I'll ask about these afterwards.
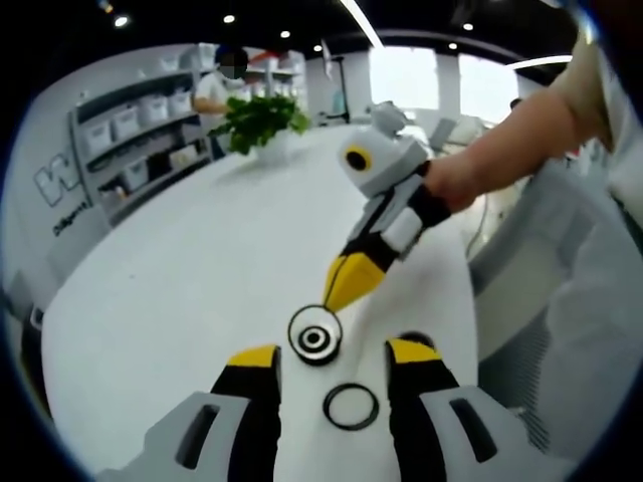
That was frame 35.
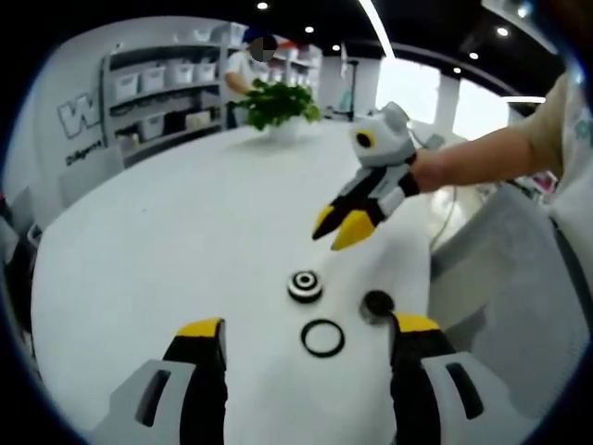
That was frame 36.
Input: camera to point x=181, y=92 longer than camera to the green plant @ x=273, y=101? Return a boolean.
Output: true
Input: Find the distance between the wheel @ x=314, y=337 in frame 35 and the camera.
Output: 18.6 cm
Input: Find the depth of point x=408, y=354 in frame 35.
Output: 8.8 cm
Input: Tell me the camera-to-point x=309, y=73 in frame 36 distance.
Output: 316.9 cm
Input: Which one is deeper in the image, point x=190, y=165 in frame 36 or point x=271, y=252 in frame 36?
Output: point x=190, y=165 in frame 36
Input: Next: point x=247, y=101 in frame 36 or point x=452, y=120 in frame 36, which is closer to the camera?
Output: point x=247, y=101 in frame 36
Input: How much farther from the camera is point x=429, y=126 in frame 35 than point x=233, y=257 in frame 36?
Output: 365.7 cm
